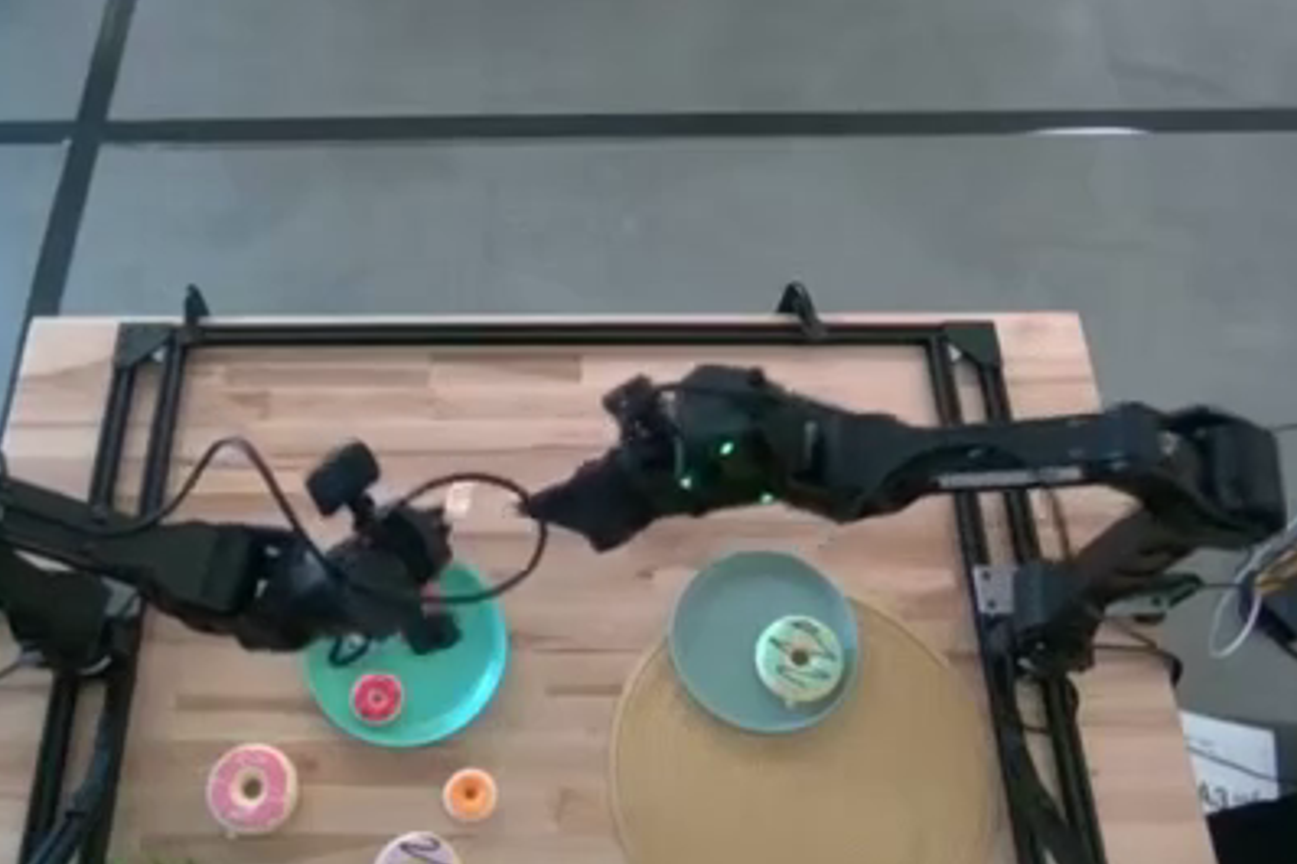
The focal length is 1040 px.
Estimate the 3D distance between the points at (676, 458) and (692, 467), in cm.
1.6
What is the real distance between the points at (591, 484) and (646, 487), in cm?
7.1
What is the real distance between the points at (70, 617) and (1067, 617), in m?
0.851
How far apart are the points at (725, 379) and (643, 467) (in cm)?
10.9
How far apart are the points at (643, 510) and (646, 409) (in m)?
0.082
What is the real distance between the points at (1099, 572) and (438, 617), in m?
0.529
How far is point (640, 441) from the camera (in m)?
0.791
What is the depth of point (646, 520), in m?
0.802
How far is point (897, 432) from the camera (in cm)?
73.6
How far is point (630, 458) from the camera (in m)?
0.793
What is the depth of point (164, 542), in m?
0.729
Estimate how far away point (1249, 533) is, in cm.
66.6
